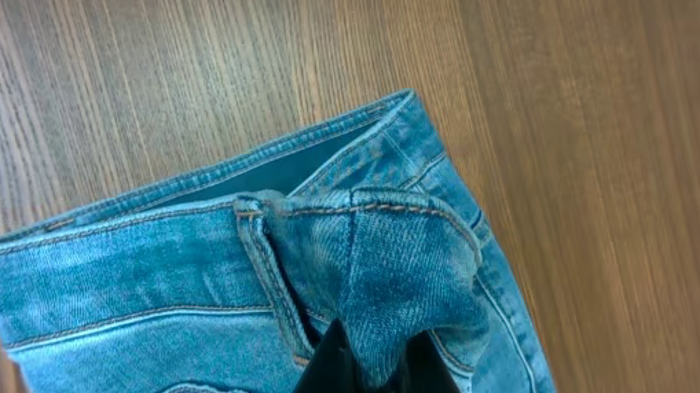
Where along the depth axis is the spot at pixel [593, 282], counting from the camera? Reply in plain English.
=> Along the camera's viewing axis, the spot at pixel [593, 282] is 285 millimeters out.
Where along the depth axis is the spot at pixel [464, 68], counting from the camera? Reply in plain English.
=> Along the camera's viewing axis, the spot at pixel [464, 68] is 259 millimeters out.
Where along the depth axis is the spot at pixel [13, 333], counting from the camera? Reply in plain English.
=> Along the camera's viewing axis, the spot at pixel [13, 333] is 200 millimeters out.
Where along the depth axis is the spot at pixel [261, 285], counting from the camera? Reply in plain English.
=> Along the camera's viewing axis, the spot at pixel [261, 285] is 216 millimeters out.
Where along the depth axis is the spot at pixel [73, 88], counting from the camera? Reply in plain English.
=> Along the camera's viewing axis, the spot at pixel [73, 88] is 207 millimeters out.
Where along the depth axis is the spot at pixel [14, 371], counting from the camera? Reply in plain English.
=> Along the camera's viewing axis, the spot at pixel [14, 371] is 202 millimeters out.
